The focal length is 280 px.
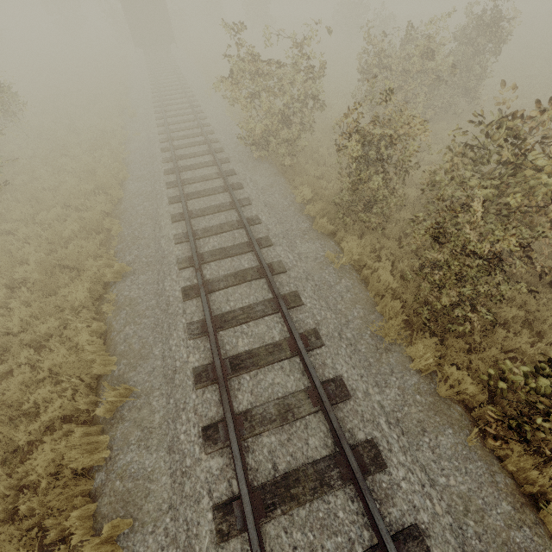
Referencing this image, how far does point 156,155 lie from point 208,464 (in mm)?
11410

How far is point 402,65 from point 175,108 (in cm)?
1153

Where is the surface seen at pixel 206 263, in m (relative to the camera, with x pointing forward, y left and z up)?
(7.02, 1.76, 0.32)

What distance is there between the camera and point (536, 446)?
15.4 ft

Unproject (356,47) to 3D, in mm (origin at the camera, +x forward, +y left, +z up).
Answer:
(25516, -7455, 21090)

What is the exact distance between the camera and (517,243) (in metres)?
4.00

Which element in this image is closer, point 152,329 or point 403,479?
point 403,479

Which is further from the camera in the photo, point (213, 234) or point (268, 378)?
point (213, 234)

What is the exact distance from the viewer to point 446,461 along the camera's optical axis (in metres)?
4.15

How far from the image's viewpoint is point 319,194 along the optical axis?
9547 millimetres

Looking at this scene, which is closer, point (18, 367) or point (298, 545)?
point (298, 545)

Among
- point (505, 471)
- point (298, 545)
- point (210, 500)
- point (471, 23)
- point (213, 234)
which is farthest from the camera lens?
point (471, 23)

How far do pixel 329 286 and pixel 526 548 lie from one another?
15.8 ft

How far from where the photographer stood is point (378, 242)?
26.5 ft

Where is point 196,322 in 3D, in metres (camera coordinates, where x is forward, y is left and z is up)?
(5.78, 1.67, -0.97)

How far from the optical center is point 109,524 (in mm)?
3615

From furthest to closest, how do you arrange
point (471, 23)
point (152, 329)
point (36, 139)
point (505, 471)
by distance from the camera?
point (36, 139), point (471, 23), point (152, 329), point (505, 471)

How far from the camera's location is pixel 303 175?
10445 mm

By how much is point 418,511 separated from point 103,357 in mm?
5785

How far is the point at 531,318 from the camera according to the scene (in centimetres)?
605

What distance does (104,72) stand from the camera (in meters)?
23.3

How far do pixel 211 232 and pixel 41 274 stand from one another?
4.59 meters
